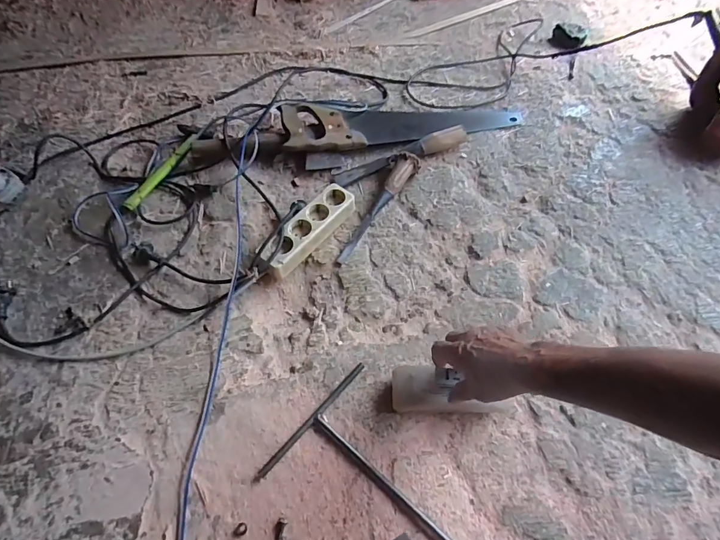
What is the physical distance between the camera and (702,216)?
735 mm

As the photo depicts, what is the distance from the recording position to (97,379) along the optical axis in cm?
60.3

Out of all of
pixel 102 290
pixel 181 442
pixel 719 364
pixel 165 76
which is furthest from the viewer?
pixel 165 76

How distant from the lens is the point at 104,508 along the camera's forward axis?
0.513 metres

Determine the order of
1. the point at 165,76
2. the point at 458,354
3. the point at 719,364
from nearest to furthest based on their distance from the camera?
1. the point at 719,364
2. the point at 458,354
3. the point at 165,76

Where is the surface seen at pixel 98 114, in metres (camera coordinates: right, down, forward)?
(-0.581, -0.345, 0.937)

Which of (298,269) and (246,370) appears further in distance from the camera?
(298,269)

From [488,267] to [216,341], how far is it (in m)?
0.454

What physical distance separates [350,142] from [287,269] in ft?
1.006

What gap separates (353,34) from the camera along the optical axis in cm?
110.8

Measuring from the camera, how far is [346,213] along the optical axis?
770 mm

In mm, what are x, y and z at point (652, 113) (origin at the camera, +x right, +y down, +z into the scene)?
(638, -343, 901)

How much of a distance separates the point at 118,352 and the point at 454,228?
0.581 metres

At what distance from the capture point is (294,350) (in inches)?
24.98

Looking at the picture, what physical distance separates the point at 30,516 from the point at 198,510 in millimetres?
202

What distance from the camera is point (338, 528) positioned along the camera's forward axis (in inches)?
19.60

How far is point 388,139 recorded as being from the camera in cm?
84.3

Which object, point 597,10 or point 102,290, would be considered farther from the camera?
point 597,10

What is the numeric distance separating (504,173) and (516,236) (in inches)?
6.16

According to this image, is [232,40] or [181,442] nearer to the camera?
[181,442]

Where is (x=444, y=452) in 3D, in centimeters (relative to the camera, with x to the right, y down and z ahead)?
(11.4, 24.5, 55.7)

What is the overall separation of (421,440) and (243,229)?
1.541 feet

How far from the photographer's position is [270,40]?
43.36 inches
